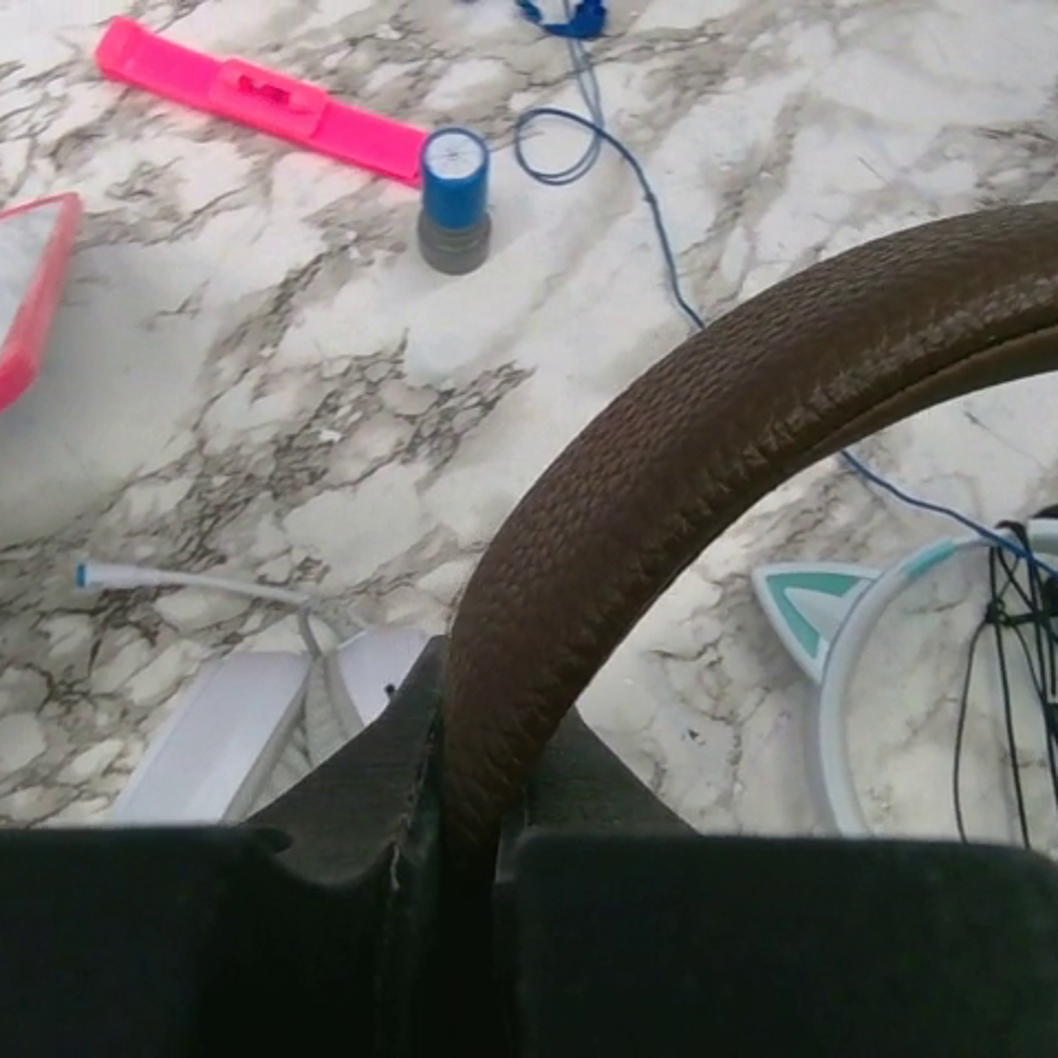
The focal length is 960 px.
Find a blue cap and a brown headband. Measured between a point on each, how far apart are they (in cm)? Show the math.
Blue cap: pixel (457, 159), depth ~ 37.0 cm
Brown headband: pixel (1001, 296), depth ~ 7.6 cm
Gap across the image ~ 14.6 cm
Depth gap = 37.0 - 7.6 = 29.4 cm
Distance = sqrt(gap across the image**2 + depth gap**2) = sqrt(14.6**2 + 29.4**2) = 32.8 cm
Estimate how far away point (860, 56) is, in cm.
47.4
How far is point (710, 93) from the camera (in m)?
0.46
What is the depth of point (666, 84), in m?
0.46
